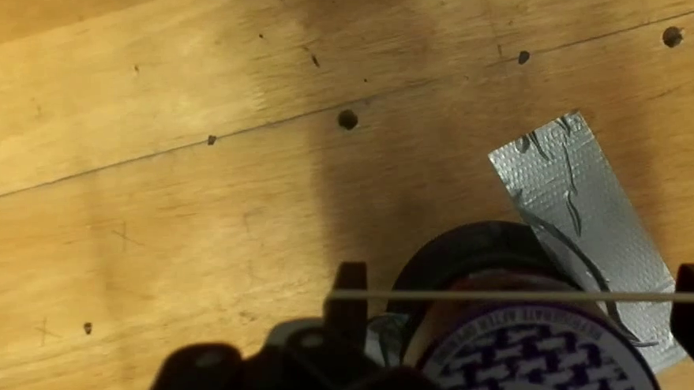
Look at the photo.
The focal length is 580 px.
Q: Find the depth of pixel 662,47. Answer in centimetres.
A: 25.8 cm.
Q: Find the depth of pixel 159,311. Answer in centimetres.
A: 29.9 cm.
Q: Find the depth of pixel 58,139. Answer in centimetres.
A: 31.2 cm.
Q: Find the depth of pixel 554,290. Answer in centimetres.
A: 16.6 cm.
